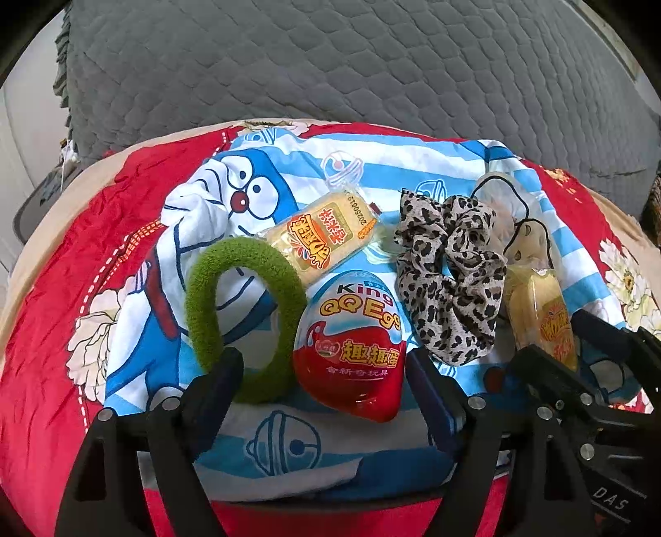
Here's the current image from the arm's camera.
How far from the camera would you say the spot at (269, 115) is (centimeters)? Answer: 36.3 centimeters.
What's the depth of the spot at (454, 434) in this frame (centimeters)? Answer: Its depth is about 6.1 centimeters.
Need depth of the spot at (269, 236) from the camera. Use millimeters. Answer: Roughly 146 millimeters from the viewpoint.
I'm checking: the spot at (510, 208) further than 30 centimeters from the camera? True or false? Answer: False
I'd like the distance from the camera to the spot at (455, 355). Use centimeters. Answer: Looks like 12.0 centimeters.
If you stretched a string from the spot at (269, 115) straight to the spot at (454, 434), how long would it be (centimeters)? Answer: ~47.2 centimeters
